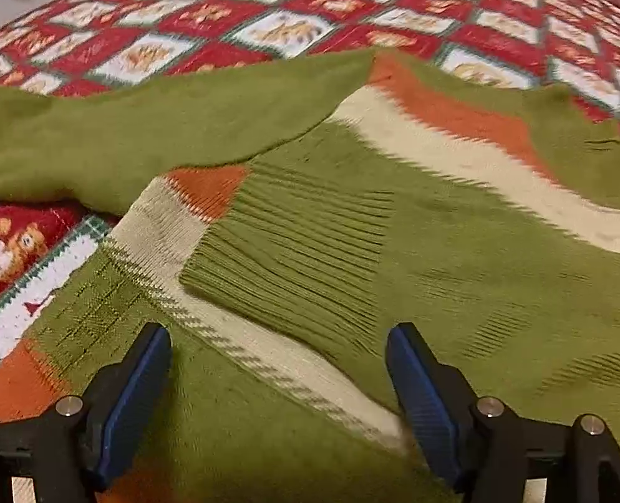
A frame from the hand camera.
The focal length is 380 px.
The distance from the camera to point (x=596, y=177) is 0.184 metres.
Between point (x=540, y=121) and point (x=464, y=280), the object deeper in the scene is point (x=540, y=121).
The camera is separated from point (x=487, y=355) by 0.120 metres.
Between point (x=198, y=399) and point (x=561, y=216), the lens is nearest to point (x=198, y=399).
